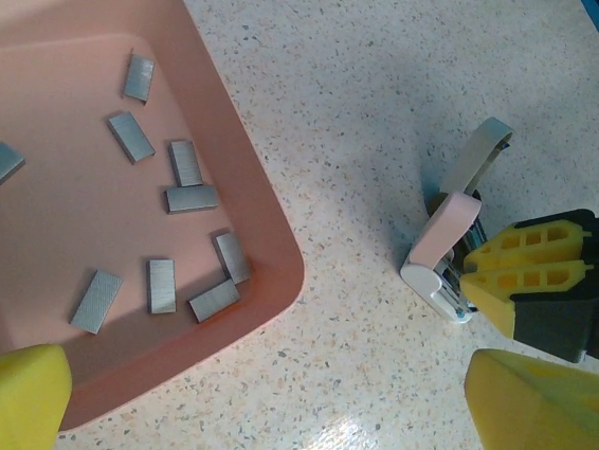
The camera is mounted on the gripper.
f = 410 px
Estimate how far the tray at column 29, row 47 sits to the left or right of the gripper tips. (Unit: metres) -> 0.120 metres to the left or so.
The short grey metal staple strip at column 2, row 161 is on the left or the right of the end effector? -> Easy: left.
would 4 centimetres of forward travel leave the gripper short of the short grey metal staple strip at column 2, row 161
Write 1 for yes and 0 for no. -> 1
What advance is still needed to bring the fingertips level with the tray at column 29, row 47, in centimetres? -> The tray at column 29, row 47 is 15.2 centimetres ahead.
